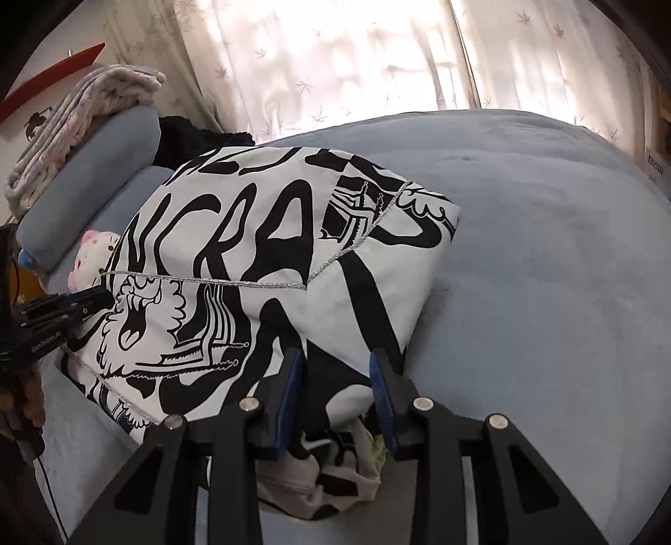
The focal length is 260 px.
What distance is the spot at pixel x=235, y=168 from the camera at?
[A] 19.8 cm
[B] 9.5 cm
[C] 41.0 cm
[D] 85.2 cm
[A]

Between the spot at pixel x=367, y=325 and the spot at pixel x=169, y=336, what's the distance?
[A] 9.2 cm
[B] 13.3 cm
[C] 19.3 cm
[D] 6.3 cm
[B]

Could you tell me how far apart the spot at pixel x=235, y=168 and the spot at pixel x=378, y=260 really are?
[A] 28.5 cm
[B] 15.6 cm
[B]

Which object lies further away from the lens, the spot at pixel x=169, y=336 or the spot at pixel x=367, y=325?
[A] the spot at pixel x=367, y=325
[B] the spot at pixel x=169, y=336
[B]

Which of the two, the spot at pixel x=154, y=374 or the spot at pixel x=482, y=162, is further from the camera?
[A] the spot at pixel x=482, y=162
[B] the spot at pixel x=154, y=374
[A]

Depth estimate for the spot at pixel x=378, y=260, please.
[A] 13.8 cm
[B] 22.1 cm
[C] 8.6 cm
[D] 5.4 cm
[A]

